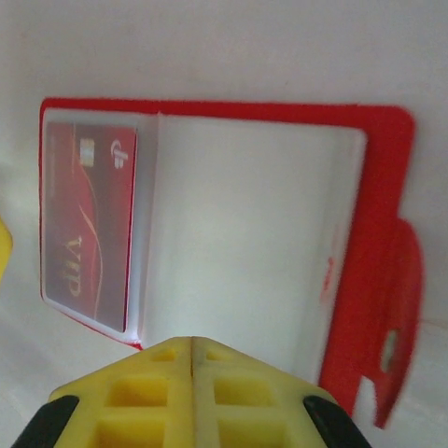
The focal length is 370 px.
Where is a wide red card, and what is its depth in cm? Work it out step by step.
Location: (89, 159)
Edge pixels: (79, 314), (90, 125)
Span in pixels = √((90 - 79)² + (314 - 125)²) = 189 px
Physical span ≈ 8.5 cm
Distance = focal length × physical span / span in pixels = 370 × 8.5 / 189 = 16.6 cm
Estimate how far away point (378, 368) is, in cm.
10.8
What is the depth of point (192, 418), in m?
0.06
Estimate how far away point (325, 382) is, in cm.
11.8
